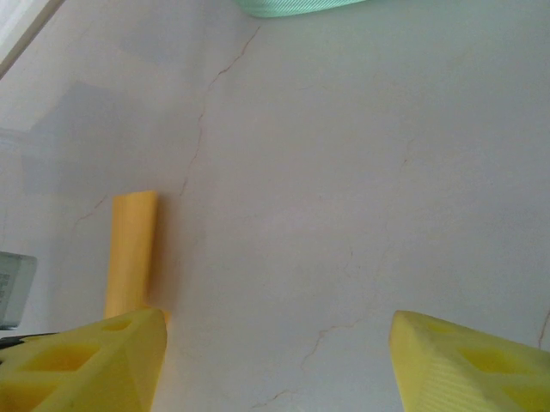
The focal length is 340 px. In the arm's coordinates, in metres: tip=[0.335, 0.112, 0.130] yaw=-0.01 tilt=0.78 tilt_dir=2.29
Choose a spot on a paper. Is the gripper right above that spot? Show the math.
Paper: pixel (131, 249)
Spot straight below the gripper: (390, 280)
Gap right in the image ≈ -0.231 m
Gap up in the image ≈ 0.011 m
Image right, in the arm's axes = (cos(yaw), sin(yaw)) = (cos(-0.01), sin(-0.01)) = (1.000, -0.010)
Image up, in the arm's axes = (-sin(yaw), cos(yaw)) = (0.010, 1.000)
Move = gap right × image right + gap up × image up = -0.231 × (1.000, -0.010) + 0.011 × (0.010, 1.000) = (-0.231, 0.013) m
New position = tip + move = (0.335, 0.112) + (-0.231, 0.013) = (0.104, 0.125) m
Distance to move = √((-0.231)² + 0.013²) = 0.231 m
Lined up (within 0.02 m)? 0.231 ≥ 0.02, so no
